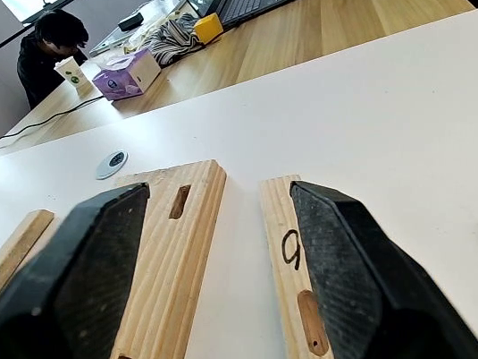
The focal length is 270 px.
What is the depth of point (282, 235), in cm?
18.6
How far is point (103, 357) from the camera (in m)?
0.068
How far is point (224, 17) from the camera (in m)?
0.658
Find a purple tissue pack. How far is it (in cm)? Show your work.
Position in the image: (125, 76)
Edge pixels: (95, 84), (159, 67)
Apparent size = √((159 − 95)² + (84 − 67)²) = 66 px
Physical size ≈ 14.8 cm
Distance = focal length × physical size ÷ apparent size = 270 × 14.8 ÷ 66 = 60.5 cm
